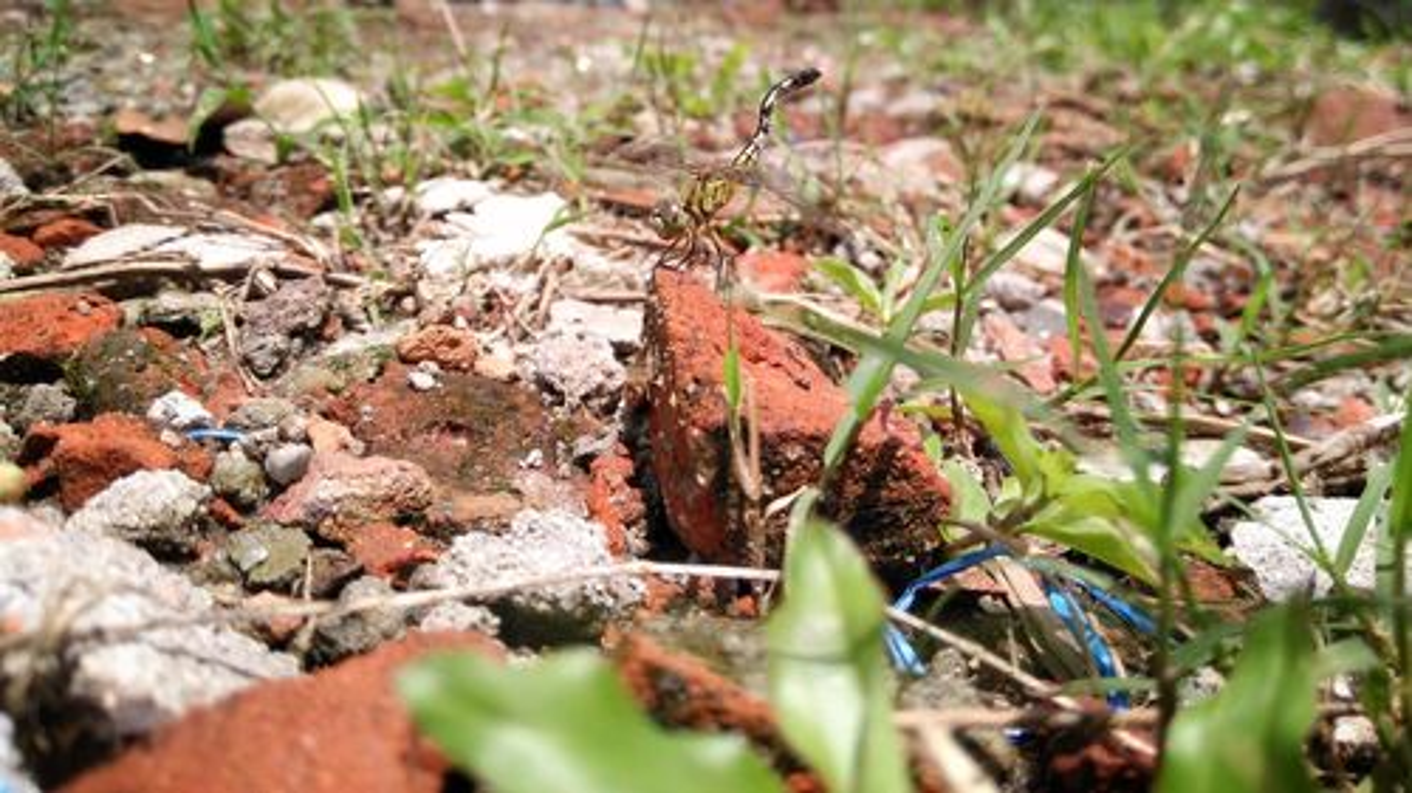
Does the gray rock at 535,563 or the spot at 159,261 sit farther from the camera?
the spot at 159,261
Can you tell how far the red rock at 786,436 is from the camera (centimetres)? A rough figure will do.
33 centimetres
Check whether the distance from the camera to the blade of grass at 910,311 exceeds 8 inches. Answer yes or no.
yes
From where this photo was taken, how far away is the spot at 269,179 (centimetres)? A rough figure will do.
49 centimetres
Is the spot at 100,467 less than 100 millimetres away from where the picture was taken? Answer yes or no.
no
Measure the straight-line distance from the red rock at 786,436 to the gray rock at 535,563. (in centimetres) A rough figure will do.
5 centimetres
